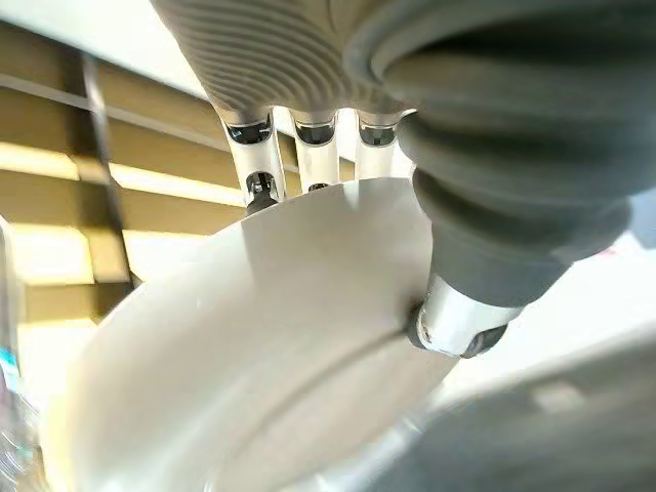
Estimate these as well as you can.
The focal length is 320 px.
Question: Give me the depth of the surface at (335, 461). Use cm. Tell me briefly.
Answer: Looks like 18.0 cm.

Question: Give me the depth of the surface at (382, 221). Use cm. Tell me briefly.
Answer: Looks like 12.3 cm.

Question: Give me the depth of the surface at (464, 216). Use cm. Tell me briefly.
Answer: Looks like 7.3 cm.

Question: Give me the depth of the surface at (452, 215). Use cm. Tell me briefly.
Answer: Looks like 7.4 cm.

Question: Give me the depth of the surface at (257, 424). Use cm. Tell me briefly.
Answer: Looks like 11.8 cm.

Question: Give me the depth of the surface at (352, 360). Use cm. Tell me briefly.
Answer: Looks like 12.2 cm.

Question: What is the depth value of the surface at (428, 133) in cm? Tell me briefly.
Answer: 6.5 cm from the camera.

